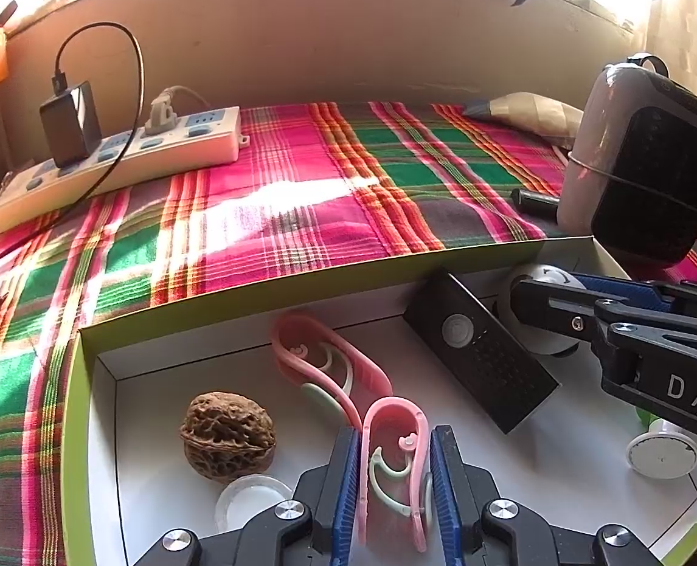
farther one between the spot at [586, 351] and the spot at [367, 235] - The spot at [367, 235].
the spot at [679, 374] distance from lens - 5.6 cm.
the spot at [179, 61] z-depth - 36.6 cm.
the spot at [162, 416] depth from viewpoint - 12.6 cm.
the spot at [332, 438] depth estimate - 12.4 cm.
depth reading for the spot at [548, 245] - 16.0 cm.
d(the spot at [367, 235], the spot at [332, 438]) - 11.8 cm.
